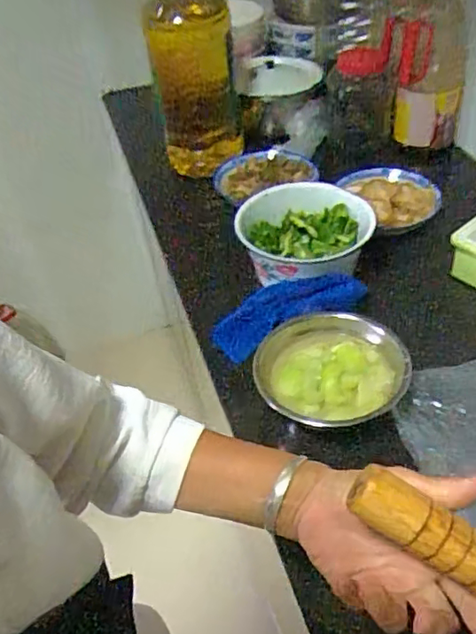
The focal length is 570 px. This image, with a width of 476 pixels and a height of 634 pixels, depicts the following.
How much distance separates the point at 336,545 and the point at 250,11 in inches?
49.50

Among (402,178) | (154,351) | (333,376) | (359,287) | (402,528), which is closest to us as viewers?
(402,528)

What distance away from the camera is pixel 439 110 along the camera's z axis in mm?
1055

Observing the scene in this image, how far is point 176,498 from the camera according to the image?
1.364 ft

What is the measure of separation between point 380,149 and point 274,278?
542 mm

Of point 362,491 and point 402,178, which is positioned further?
point 402,178

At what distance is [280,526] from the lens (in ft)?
1.280

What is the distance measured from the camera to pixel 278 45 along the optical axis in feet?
4.567

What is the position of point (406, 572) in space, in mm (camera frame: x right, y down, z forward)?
(108, 163, 344)

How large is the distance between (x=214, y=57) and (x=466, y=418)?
798mm

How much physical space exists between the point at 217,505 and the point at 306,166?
0.738m

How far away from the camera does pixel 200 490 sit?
1.357ft

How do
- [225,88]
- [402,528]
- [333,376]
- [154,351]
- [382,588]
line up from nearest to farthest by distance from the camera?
[402,528], [382,588], [333,376], [154,351], [225,88]

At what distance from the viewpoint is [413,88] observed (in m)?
1.048

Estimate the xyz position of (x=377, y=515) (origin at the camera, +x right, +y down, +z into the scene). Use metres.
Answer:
(0.078, 0.111, 0.304)

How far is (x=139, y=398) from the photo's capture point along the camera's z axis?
17.35 inches

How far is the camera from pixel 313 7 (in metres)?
1.371

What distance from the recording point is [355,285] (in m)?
0.743

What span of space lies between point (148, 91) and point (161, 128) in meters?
0.068

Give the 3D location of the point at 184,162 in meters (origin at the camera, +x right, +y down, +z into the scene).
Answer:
(-0.098, -0.290, 1.115)

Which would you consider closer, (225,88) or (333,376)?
(333,376)

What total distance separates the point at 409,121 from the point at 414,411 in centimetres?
69.9

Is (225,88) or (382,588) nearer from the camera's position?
(382,588)
